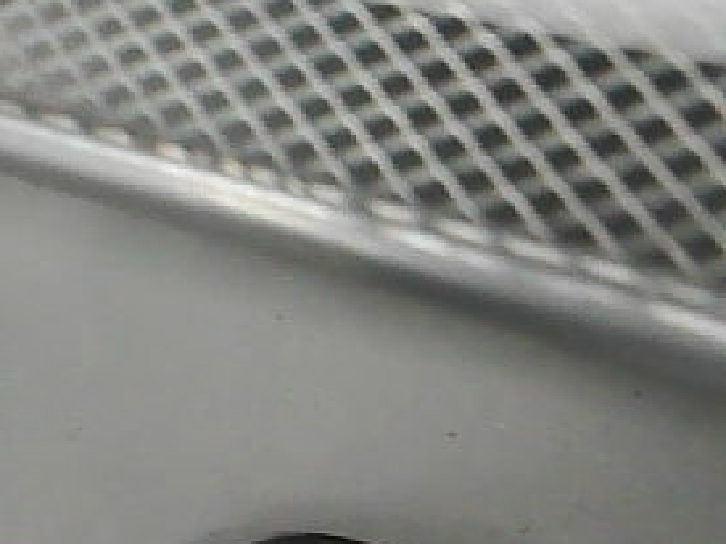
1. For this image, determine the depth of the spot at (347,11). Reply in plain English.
8.9 inches, roughly.
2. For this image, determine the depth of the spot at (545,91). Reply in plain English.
8.7 inches, roughly.
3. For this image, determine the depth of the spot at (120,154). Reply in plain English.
9.3 inches, roughly.
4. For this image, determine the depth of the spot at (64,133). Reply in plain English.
9.4 inches, roughly.
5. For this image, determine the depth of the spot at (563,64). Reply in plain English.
8.6 inches, roughly.
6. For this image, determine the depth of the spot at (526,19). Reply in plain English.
8.3 inches, roughly.
